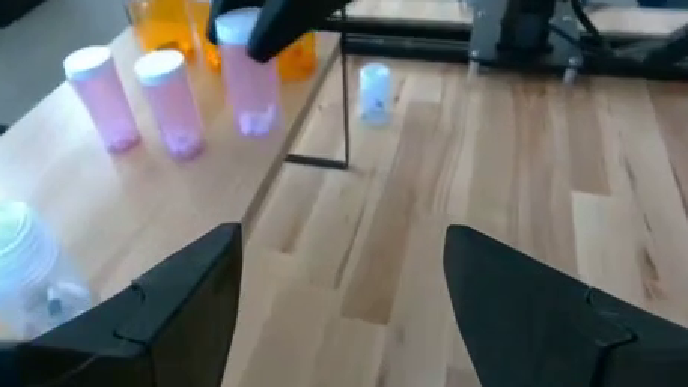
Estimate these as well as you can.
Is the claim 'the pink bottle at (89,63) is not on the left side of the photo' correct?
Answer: no
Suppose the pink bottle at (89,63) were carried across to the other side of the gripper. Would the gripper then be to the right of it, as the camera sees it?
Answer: no
